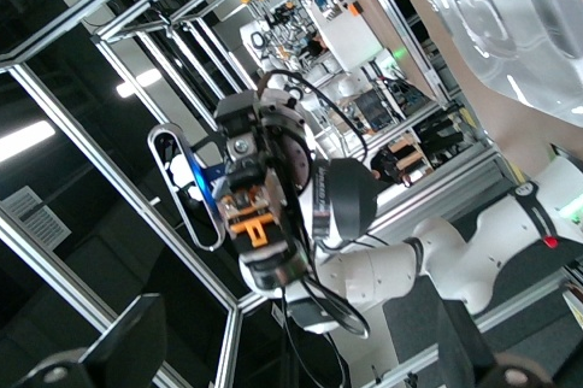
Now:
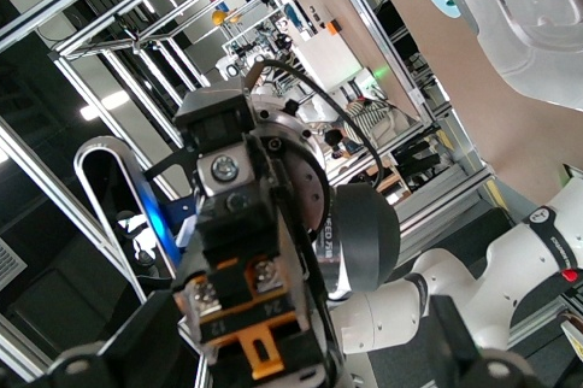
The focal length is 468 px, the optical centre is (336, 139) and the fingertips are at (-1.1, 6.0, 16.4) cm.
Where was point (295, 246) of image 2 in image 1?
[284, 192]
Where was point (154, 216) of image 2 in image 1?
[199, 177]
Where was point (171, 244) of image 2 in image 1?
[209, 195]
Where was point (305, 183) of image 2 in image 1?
[295, 156]
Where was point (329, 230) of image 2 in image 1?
[322, 192]
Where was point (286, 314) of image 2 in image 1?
[268, 215]
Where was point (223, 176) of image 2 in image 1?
[240, 150]
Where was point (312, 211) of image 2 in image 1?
[300, 174]
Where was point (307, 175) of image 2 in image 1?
[297, 150]
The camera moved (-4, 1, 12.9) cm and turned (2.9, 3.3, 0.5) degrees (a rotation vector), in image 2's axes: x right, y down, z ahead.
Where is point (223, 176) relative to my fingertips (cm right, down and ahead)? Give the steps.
In image 1: (240, 150)
Lens distortion: small, but the shift is too small to rely on once the turn is undone
Estimated depth: about 15.2 cm
Right of the camera = (x - centre x) * depth / focal length = (223 - 336) * 15.2 / 468 = -3.7 cm
Down from the camera = (y - centre y) * depth / focal length = (176 - 139) * 15.2 / 468 = 1.2 cm
Offset = (right, down, depth) - fingertips = (-3.7, 1.2, 15.2) - (-1.1, 6.0, 16.4) = (-2.6, -4.8, -1.2) cm
Would the fingertips close on that exact spot? no
